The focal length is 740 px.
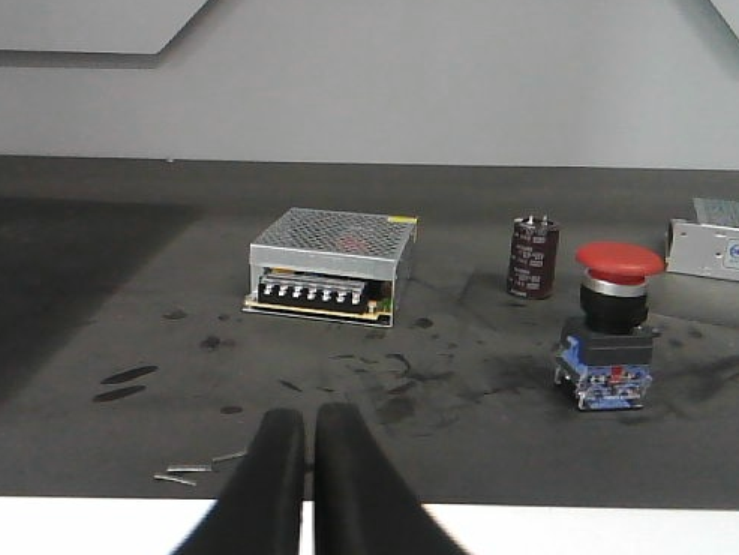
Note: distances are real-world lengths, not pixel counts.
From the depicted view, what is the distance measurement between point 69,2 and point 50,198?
28.1 centimetres

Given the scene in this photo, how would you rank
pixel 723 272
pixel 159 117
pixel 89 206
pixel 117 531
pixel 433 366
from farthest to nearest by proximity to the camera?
pixel 159 117, pixel 89 206, pixel 723 272, pixel 433 366, pixel 117 531

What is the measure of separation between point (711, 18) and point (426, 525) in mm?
1004

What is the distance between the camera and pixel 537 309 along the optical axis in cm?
50.0

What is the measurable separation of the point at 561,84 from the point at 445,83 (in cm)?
14.5

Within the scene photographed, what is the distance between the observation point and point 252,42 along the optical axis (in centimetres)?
90.6

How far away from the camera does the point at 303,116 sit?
94.2 centimetres

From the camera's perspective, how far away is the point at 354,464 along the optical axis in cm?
9.6

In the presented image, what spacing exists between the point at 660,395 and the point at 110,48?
75.0 centimetres

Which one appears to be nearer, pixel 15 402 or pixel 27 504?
pixel 27 504

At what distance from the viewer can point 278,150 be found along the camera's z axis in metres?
0.953

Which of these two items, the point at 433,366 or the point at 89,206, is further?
the point at 89,206

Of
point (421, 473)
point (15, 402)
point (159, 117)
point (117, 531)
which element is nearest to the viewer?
point (117, 531)

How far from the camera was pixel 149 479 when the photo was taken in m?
0.299

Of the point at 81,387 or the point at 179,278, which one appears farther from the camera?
the point at 179,278

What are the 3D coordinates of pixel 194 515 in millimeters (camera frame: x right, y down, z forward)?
(-58, 79, 245)

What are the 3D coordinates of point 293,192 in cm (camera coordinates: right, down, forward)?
(-8.2, -9.2, 79.5)

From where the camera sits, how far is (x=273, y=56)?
0.913m

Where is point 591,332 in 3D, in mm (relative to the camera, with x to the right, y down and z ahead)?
(107, 26, 370)

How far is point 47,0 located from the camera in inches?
33.61

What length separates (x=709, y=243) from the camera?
57.0cm

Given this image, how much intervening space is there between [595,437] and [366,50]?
2.227ft

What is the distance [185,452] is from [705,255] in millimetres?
425
